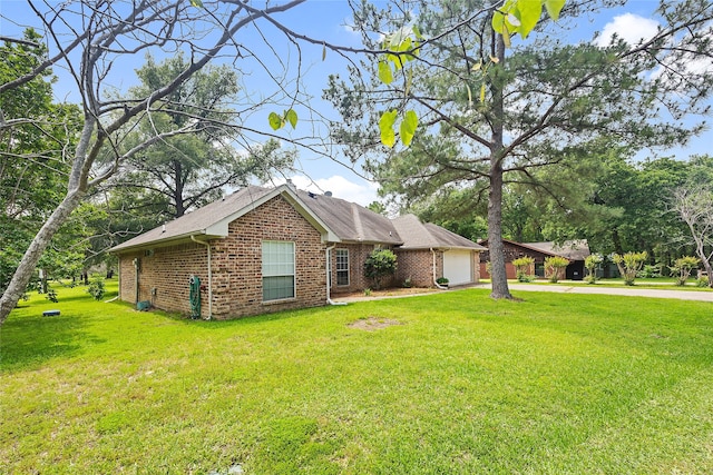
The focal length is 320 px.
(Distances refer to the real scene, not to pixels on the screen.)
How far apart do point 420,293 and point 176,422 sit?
1242cm

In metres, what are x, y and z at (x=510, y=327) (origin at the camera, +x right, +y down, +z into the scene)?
(3.58, 2.09, 7.37)

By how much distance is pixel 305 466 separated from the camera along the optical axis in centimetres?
261

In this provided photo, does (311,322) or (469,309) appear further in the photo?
(469,309)

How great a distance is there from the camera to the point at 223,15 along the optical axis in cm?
203

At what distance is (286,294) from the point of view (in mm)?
9906

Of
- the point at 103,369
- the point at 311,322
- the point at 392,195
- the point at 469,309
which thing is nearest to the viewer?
the point at 103,369

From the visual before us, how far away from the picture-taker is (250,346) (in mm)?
5898

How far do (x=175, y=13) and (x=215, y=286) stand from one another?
7.25 metres

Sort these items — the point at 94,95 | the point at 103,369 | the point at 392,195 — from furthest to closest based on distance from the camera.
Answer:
1. the point at 392,195
2. the point at 103,369
3. the point at 94,95

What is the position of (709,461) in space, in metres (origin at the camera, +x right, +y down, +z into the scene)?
(2.96, 1.88, 2.67)

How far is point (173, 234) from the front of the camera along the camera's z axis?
30.9ft

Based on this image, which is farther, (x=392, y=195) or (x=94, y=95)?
(x=392, y=195)

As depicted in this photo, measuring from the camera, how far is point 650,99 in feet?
29.7

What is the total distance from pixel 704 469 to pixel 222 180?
23.3m

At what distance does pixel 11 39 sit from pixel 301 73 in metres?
2.10

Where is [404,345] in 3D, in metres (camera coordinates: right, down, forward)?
(0.90, 2.00, 5.89)

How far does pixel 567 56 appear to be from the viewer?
871 cm

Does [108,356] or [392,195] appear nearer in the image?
[108,356]

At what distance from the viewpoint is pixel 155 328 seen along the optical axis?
768cm

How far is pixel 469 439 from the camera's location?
116 inches

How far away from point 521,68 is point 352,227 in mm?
10105

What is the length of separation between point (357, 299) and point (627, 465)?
1010 cm
